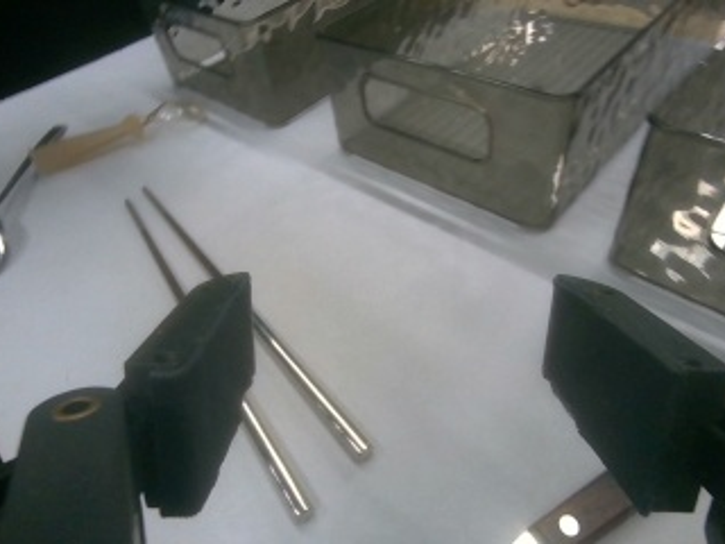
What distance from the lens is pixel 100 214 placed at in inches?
12.38

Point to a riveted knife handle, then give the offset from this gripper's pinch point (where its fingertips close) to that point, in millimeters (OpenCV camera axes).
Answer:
(576,520), offset (62, 71, 46)

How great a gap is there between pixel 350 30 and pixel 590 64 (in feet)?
0.630

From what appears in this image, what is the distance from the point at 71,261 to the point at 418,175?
0.211m

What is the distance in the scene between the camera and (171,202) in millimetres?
314

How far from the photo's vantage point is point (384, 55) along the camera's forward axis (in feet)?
0.817

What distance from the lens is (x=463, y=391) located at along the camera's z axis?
0.202 metres

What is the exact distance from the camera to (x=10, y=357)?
0.242 metres

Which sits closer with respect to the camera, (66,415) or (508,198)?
(66,415)

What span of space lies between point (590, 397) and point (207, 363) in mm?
65

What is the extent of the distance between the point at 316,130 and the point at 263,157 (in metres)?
0.044

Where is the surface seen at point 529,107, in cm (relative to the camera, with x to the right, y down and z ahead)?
(7.2, -7.1, 21.3)

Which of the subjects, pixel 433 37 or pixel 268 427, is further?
pixel 433 37

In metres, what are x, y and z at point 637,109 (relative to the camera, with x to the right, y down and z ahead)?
(0.157, -0.093, 0.283)

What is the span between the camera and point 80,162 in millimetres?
358

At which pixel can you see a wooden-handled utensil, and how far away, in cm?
(89, 141), 35.8 cm

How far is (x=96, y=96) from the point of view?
433mm

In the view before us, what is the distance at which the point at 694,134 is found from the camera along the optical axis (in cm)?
17.4

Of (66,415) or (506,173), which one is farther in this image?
(506,173)
